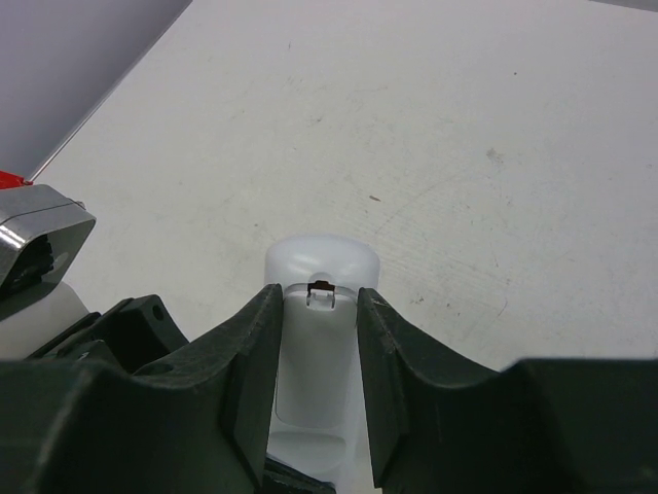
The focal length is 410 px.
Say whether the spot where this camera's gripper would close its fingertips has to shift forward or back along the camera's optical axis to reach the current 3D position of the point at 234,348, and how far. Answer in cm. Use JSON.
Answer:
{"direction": "back", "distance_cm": 6.2}

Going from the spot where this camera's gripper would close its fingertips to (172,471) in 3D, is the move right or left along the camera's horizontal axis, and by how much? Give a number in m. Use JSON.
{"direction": "left", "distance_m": 0.017}

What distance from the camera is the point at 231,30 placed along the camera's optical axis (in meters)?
0.555

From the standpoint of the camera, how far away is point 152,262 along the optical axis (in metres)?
0.415

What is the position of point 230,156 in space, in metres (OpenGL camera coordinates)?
(-0.109, 0.101, -0.460)

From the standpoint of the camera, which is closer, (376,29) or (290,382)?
(290,382)

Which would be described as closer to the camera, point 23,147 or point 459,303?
point 459,303

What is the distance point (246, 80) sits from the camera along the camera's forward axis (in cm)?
50.8

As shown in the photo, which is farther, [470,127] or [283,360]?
[470,127]

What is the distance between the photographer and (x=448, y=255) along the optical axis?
372 mm

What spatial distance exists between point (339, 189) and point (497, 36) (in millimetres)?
275

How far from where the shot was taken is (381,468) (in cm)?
8.9

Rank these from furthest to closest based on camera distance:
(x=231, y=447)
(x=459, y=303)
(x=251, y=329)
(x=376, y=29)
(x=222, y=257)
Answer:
(x=376, y=29)
(x=222, y=257)
(x=459, y=303)
(x=251, y=329)
(x=231, y=447)

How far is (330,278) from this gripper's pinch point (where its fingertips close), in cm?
0.8

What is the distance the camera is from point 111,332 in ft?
0.580

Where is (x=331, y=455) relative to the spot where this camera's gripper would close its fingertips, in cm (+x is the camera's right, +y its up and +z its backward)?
(0.5, -7.1, -2.4)

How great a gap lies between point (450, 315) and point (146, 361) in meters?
0.251

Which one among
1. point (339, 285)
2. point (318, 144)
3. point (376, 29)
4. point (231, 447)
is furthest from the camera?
point (376, 29)

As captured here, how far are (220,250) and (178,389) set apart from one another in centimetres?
37.6

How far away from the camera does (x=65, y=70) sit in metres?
0.535

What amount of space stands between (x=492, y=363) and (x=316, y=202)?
0.222m

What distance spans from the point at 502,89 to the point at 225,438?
1.569 feet

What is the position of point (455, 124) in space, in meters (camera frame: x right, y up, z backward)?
(0.139, 0.130, -0.433)

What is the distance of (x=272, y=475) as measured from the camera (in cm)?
16.1

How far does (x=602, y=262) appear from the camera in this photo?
34.8 centimetres

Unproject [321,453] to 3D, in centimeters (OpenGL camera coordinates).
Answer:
(-0.2, -8.9, -17.2)

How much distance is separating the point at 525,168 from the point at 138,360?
0.378m
